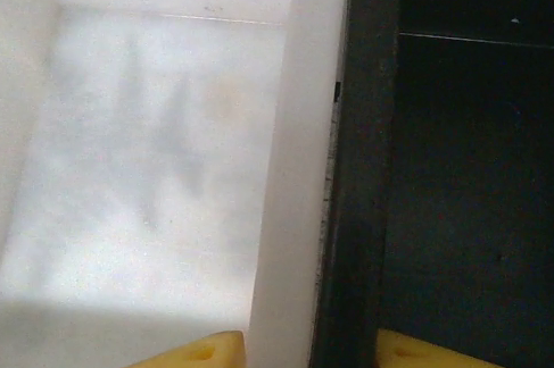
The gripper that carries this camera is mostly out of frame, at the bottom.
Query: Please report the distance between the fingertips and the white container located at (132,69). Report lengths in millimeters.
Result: approx. 125 mm
